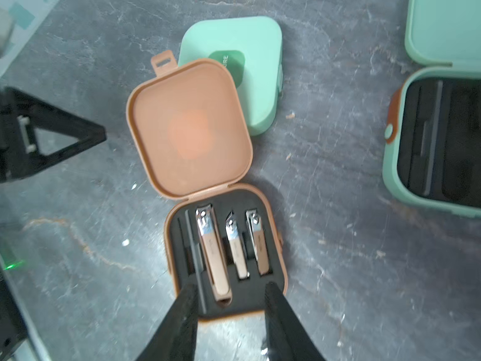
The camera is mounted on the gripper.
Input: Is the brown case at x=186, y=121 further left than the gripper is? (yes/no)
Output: Yes
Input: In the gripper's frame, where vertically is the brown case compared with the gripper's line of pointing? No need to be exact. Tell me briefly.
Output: 0.05m up in the tool frame.
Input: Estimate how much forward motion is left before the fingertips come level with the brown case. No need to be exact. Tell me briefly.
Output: 0.14m more.
